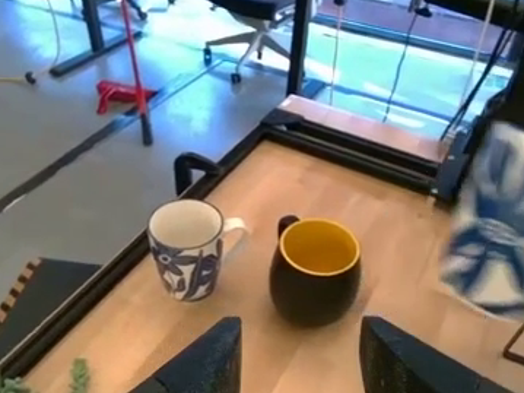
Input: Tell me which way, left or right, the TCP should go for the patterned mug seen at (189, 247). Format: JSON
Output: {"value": "left"}
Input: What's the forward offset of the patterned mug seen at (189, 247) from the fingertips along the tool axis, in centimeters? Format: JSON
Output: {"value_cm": 40.9}
